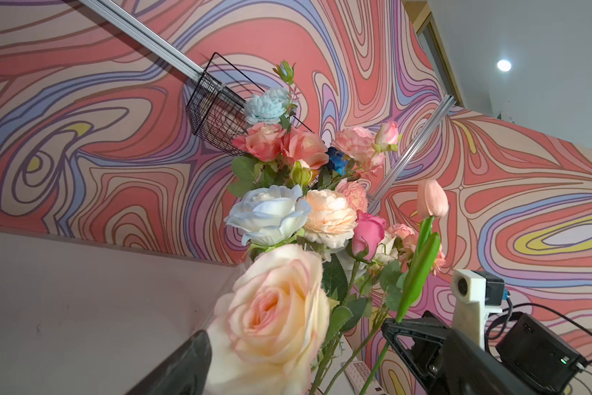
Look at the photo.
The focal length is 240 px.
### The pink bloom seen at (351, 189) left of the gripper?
No

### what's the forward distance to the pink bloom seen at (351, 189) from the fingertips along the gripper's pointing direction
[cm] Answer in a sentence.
Depth-wise, along the approach, the pink bloom seen at (351, 189) lies in front of the fingers by 24.4 centimeters.

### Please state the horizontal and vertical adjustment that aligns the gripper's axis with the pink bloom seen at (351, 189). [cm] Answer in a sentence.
To line the gripper up with the pink bloom seen at (351, 189) in its own frame, it should move 3.8 centimeters to the right and 3.8 centimeters down.

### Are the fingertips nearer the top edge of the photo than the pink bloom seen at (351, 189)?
No.

